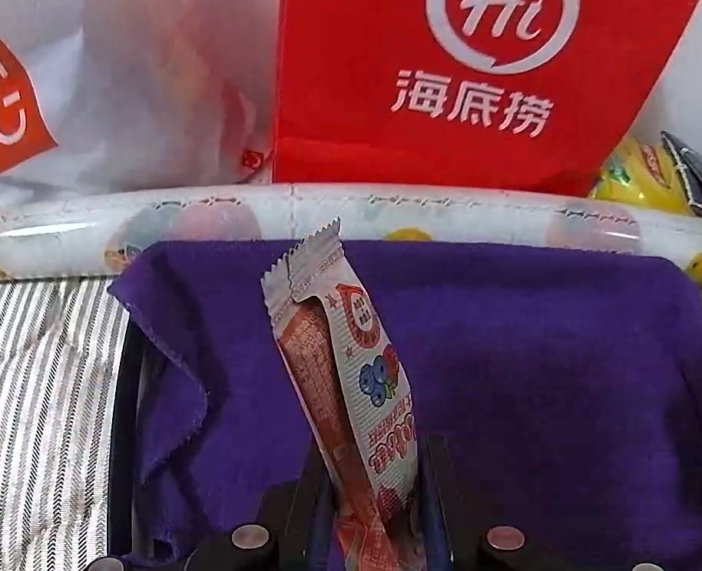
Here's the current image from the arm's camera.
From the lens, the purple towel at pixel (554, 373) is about 9.5in away.
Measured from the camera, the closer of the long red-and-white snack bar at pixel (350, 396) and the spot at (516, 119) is the long red-and-white snack bar at pixel (350, 396).
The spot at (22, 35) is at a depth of 6.0in.
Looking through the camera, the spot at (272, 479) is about 7.3in away.
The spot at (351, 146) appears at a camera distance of 10.9in.
